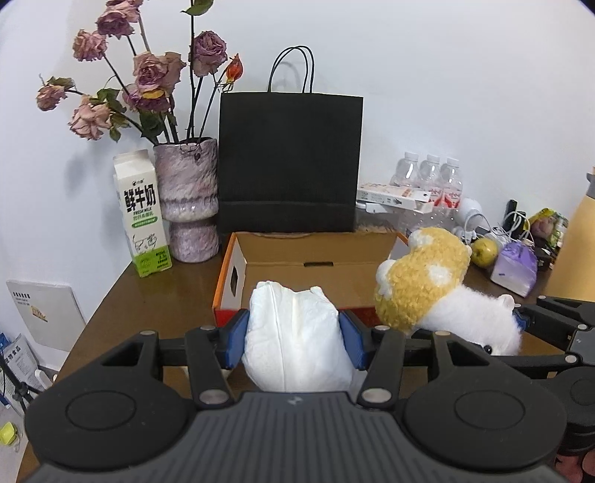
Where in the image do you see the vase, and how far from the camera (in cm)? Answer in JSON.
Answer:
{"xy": [188, 200], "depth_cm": 46.7}

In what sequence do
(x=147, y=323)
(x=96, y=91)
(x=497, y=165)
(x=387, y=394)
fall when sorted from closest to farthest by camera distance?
(x=387, y=394), (x=147, y=323), (x=96, y=91), (x=497, y=165)

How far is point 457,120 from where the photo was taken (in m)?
0.548

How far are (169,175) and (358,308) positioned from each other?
379 mm

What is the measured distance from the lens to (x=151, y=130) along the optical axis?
41.2cm

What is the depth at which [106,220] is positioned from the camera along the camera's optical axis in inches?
23.13

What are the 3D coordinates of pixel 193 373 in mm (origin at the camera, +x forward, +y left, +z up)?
(69, 29, -36)

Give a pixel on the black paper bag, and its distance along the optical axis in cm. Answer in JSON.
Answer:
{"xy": [290, 163], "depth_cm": 47.3}

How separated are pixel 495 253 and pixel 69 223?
3.525 feet

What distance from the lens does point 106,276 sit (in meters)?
0.658

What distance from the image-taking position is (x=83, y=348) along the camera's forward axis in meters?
0.296

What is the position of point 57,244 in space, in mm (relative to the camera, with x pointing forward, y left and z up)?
(596, 706, 11)

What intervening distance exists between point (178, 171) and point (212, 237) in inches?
6.10

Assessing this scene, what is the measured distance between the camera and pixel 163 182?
1.483ft

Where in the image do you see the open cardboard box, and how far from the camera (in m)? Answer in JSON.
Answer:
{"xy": [312, 252], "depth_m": 0.533}

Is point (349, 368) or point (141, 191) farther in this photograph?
point (141, 191)

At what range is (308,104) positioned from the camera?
0.430 meters

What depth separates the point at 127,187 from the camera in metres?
0.403

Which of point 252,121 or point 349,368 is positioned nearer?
point 349,368

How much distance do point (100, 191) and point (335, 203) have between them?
56.4 centimetres
